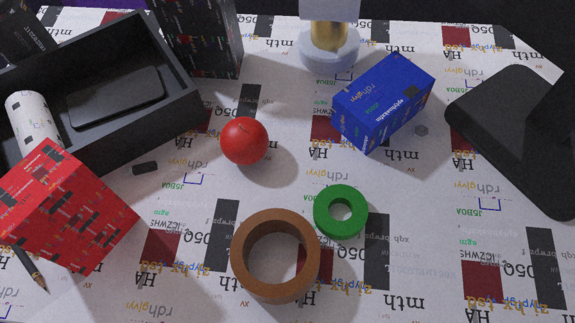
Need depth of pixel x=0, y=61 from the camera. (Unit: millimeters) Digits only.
1562

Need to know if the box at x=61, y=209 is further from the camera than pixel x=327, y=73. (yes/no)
No.

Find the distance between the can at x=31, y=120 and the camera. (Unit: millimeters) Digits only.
564

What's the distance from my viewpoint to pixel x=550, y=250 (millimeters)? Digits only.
495

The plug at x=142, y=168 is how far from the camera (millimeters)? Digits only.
568

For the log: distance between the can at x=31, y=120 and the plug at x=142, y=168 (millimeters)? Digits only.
169

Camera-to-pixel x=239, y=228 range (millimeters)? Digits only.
480

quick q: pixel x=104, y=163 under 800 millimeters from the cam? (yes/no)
Yes.

